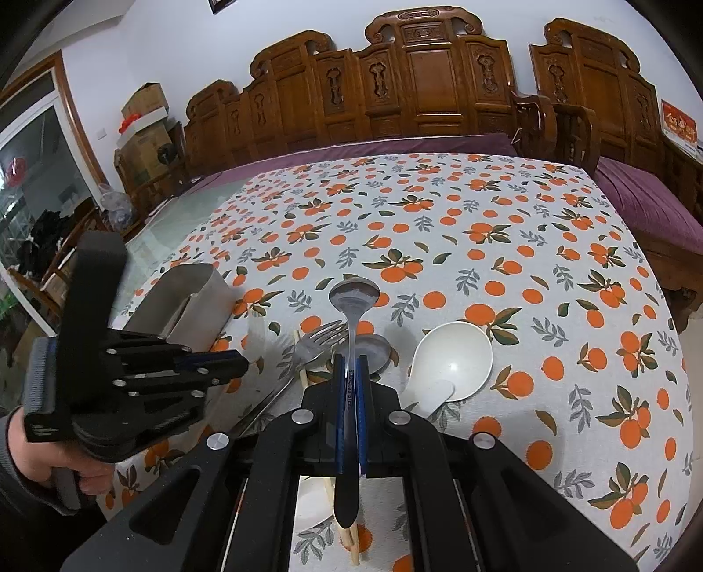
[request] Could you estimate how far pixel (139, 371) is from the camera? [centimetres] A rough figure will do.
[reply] 15 centimetres
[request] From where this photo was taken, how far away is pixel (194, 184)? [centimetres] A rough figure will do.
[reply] 155 centimetres
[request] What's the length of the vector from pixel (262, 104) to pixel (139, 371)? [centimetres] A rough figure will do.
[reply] 158 centimetres
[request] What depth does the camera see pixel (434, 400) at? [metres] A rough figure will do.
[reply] 0.17 metres
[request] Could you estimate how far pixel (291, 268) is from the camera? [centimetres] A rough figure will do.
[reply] 33 centimetres
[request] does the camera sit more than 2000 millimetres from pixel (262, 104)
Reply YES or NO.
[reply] NO
